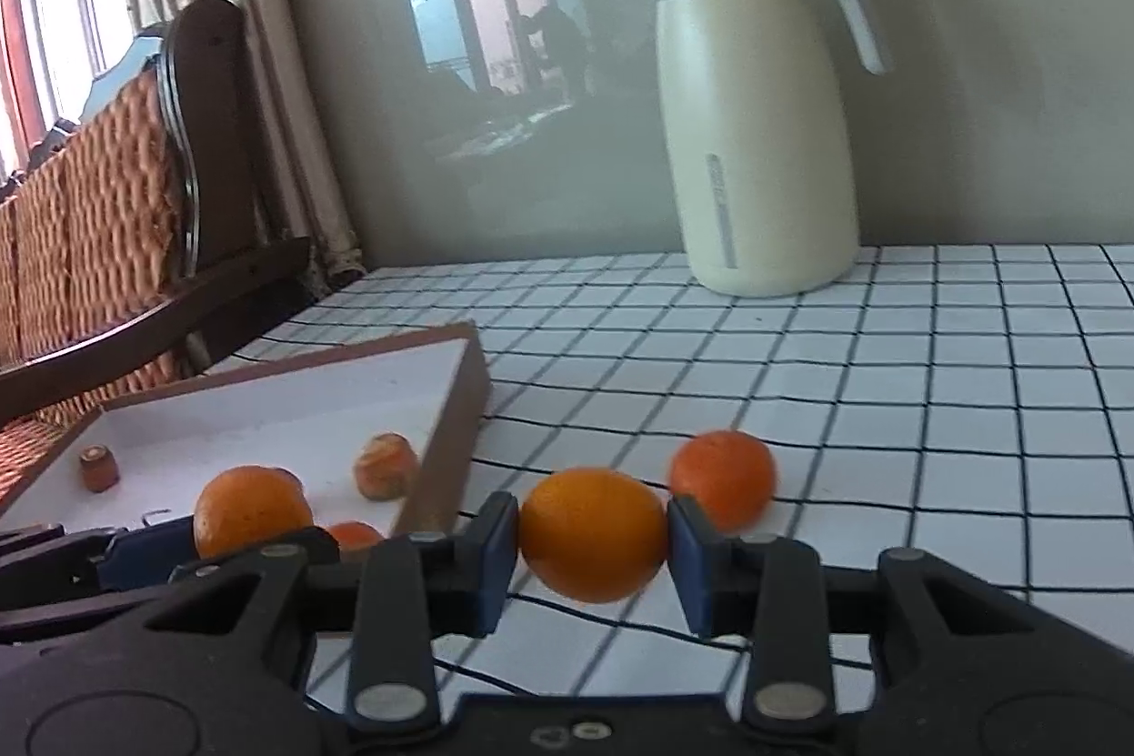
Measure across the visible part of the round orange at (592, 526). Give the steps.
Actual span ≈ 2.7 cm
Opposite edges: (592, 468), (592, 602)
Span in pixels = 602 - 468 = 134 px
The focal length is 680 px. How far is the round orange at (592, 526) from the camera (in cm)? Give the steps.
Depth = focal length × actual span / span in pixels = 680 × 2.7 / 134 = 13.7 cm
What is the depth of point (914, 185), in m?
0.50
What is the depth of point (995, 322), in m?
0.35
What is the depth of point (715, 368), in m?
0.39
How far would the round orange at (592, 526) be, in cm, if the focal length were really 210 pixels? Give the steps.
Depth = focal length × actual span / span in pixels = 210 × 2.7 / 134 = 4.2 cm
